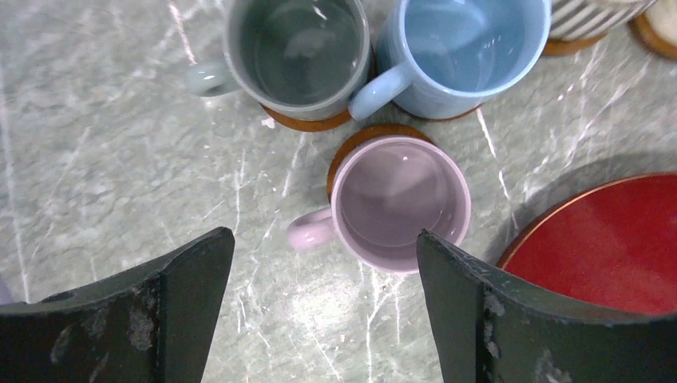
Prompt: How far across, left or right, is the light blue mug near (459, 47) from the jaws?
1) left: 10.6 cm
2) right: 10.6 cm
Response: 2

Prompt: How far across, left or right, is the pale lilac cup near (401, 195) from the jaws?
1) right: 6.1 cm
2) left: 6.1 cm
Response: 1

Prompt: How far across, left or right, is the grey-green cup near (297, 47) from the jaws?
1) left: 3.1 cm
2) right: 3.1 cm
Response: 1

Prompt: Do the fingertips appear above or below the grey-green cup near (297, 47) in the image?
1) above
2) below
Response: 2

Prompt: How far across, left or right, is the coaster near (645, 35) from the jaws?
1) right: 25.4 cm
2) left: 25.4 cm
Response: 1

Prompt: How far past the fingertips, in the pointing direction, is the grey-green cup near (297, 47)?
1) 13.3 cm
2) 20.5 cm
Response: 2

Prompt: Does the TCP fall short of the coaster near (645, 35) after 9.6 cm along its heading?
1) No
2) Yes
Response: 2

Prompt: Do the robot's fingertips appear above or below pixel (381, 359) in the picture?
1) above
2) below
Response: 1

